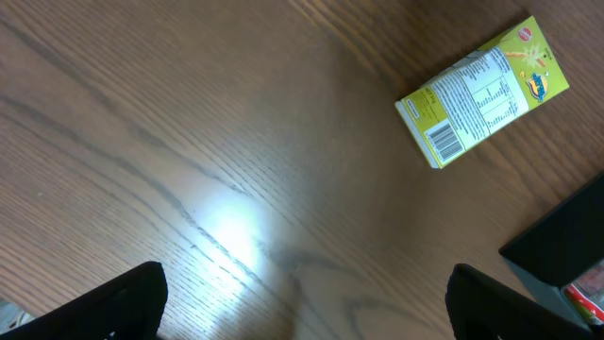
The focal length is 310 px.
Vertical direction from the gripper's centerline to the small yellow-green carton at pixel (481, 90) in wrist view ... Up
the small yellow-green carton at pixel (481, 90) left or right of hand ... Right
fingertips → the box at pixel (566, 236) ... 34 centimeters
